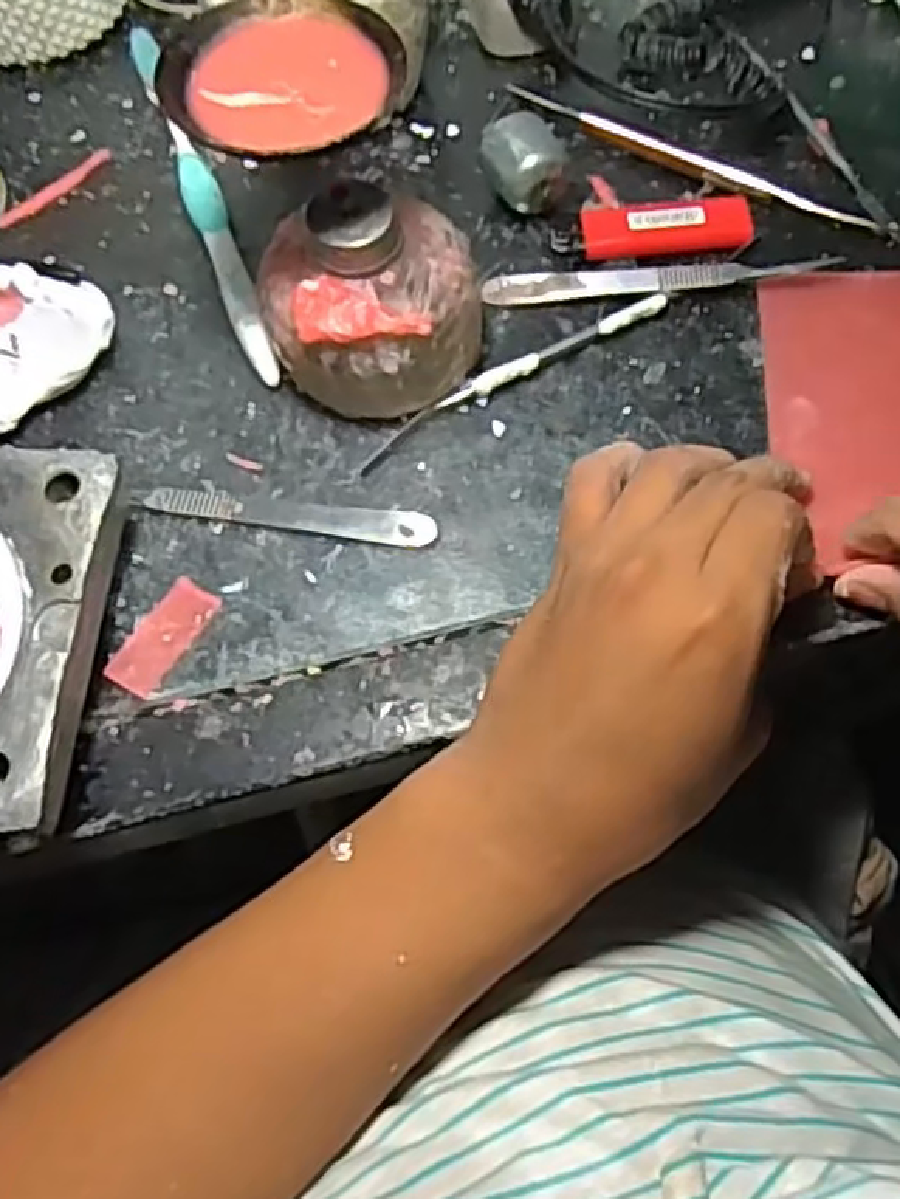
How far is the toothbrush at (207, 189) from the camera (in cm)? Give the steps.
Edges: (141, 26), (268, 386)
True size parallel to the image plane ≈ 15.3 cm
Size in pixels = √((268 - 141)² + (386 - 26)²) = 382 px
Focal length ≈ 1030 px
Depth = focal length · true size / size in pixels = 1030 · 15.3 / 382 = 41.3 cm
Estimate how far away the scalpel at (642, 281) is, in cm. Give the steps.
Edges: (482, 295), (844, 261)
True size parallel to the image plane ≈ 14.2 cm
Size in pixels = √((844 - 482)² + (295 - 261)²) = 364 px
Depth = focal length · true size / size in pixels = 1030 · 14.2 / 364 = 40.2 cm
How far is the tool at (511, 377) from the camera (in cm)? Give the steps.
Edges: (358, 466), (673, 294)
True size parallel to the image plane ≈ 13.3 cm
Size in pixels = √((673 - 358)² + (466 - 294)²) = 359 px
Depth = focal length · true size / size in pixels = 1030 · 13.3 / 359 = 38.2 cm
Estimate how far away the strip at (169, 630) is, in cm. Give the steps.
Edges: (200, 586), (121, 689)
True size parallel to the image plane ≈ 4.2 cm
Size in pixels = √((200 - 121)² + (689 - 586)²) = 130 px
Depth = focal length · true size / size in pixels = 1030 · 4.2 / 130 = 33.3 cm
